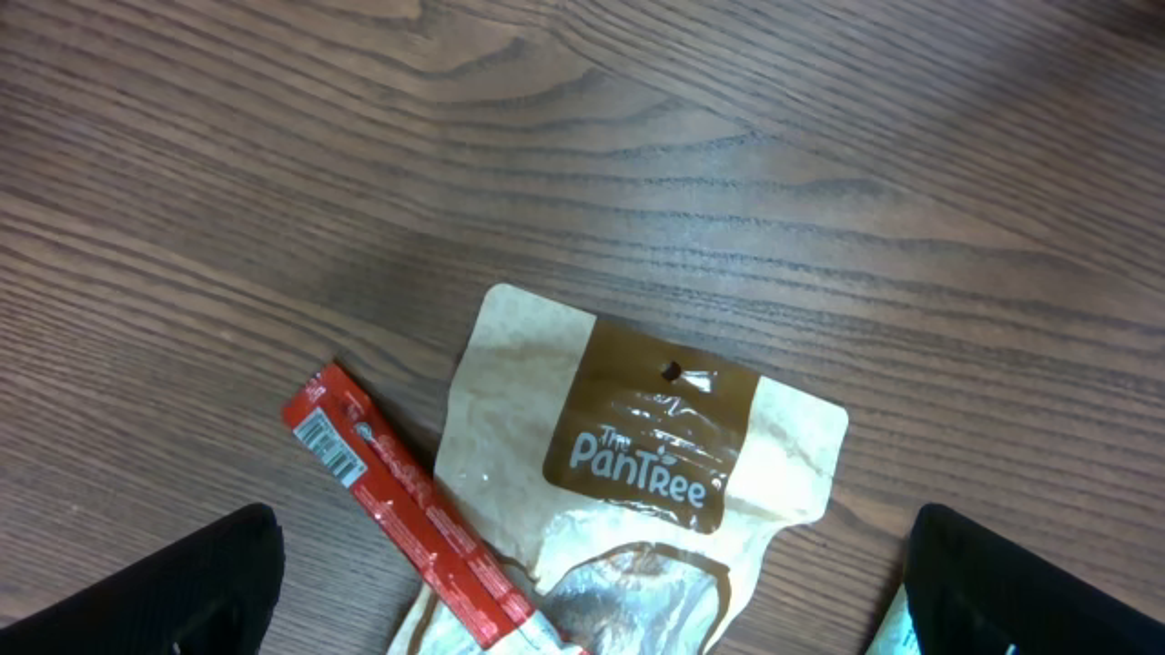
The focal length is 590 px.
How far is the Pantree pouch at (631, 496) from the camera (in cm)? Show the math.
Actual size ≈ 13.4 cm
Edge pixels: (445, 433), (767, 543)
Apparent size = √((767 − 445)² + (543 − 433)²) = 340 px
Distance from the camera = focal length × actual size / apparent size = 590 × 13.4 / 340 = 23.3 cm
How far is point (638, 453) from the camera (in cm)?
22.0
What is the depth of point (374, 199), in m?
0.225
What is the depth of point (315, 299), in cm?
23.1
